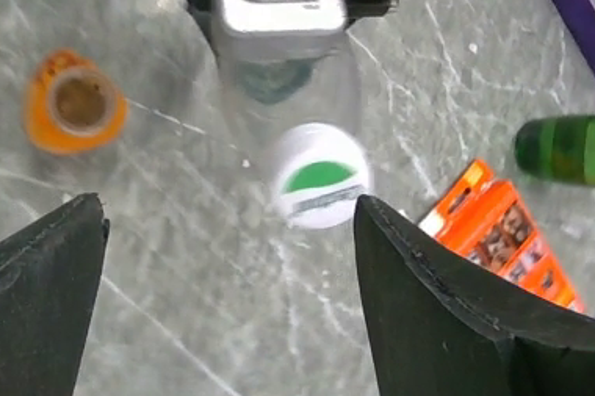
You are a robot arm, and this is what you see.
If this image were a map with north pointing down, which of the whitish green-marked round cap @ (318,179) or the stubby translucent plastic bottle @ (276,99) would lie further north?
The whitish green-marked round cap.

With y measured upward from the image's bottom edge, is the y of the whitish green-marked round cap @ (318,179) less than the y of the stubby translucent plastic bottle @ (276,99)?
Yes.

